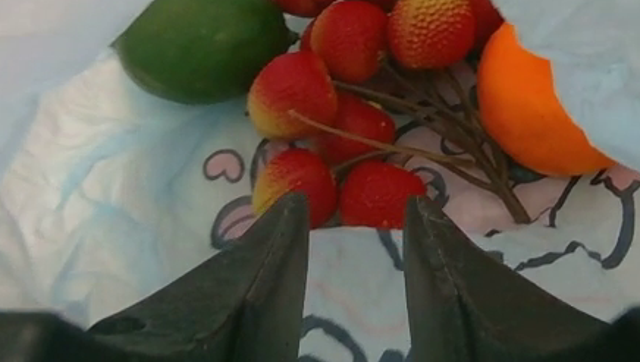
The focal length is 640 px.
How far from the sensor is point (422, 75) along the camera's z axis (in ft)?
0.98

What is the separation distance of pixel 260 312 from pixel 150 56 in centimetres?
24.4

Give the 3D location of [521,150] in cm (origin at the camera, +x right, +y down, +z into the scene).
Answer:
(8.4, -1.3, 25.9)

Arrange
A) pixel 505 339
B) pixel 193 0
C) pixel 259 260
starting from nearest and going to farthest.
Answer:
pixel 505 339
pixel 259 260
pixel 193 0

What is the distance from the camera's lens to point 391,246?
26.6 centimetres

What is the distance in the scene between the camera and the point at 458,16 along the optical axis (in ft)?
0.87

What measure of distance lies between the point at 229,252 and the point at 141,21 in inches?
9.08

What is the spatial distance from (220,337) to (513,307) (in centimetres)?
3.7

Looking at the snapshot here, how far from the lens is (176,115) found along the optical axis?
1.160ft

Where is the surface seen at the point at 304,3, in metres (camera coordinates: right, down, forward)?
(-0.007, -0.087, 0.308)

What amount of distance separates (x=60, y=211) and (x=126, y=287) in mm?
64

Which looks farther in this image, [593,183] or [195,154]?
[195,154]

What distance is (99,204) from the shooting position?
348mm

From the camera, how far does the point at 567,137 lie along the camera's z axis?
9.71 inches

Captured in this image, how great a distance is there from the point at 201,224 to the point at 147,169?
4.8 cm

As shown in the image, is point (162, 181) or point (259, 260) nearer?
point (259, 260)

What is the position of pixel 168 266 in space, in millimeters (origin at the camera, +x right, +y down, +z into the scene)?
(-73, 41, 322)

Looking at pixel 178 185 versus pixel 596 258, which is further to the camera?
pixel 178 185

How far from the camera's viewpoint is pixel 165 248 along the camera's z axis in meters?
0.33

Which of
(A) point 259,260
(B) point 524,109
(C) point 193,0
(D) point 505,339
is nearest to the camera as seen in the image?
(D) point 505,339

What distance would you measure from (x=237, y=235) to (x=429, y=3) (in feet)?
0.47

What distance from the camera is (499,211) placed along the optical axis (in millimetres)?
282

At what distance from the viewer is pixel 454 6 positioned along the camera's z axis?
264 millimetres
